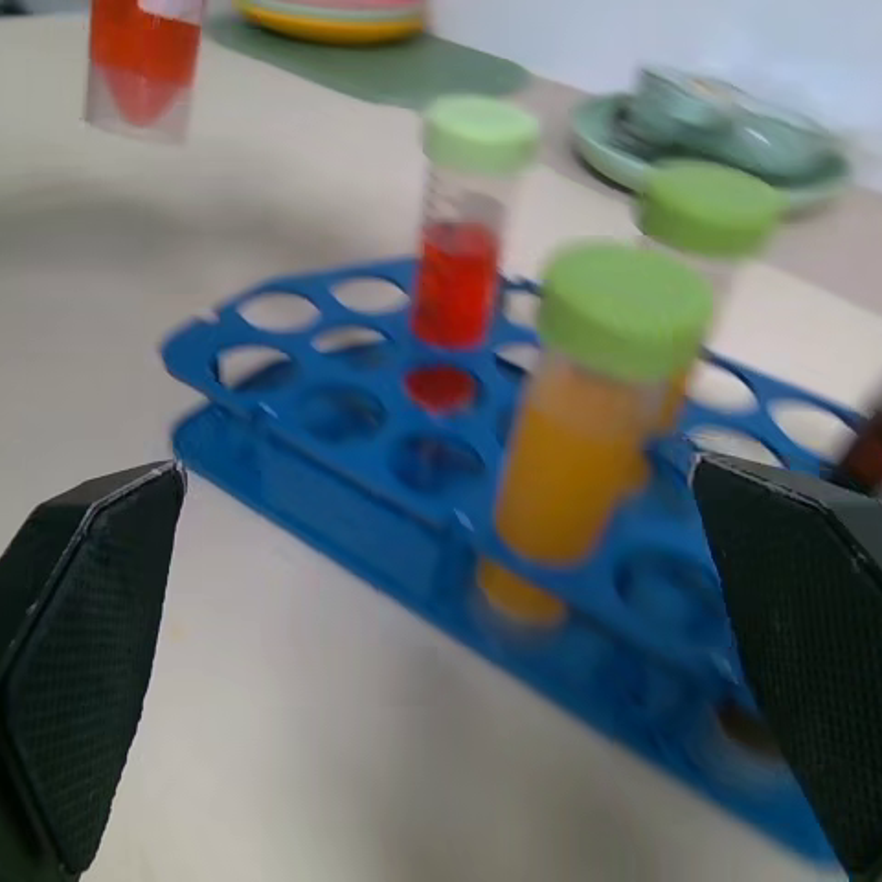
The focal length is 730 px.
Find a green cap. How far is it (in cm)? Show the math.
Pixel: (625, 307)
Endpoints: (545, 284), (702, 336)
Apparent size = √((702 − 545)² + (336 − 284)²) = 165 px
Real size ≈ 3.1 cm
Depth = focal length × real size / apparent size = 730 × 3.1 / 165 = 13.7 cm
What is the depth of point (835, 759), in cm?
6.9
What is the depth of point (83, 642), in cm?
6.8
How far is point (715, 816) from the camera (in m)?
0.181
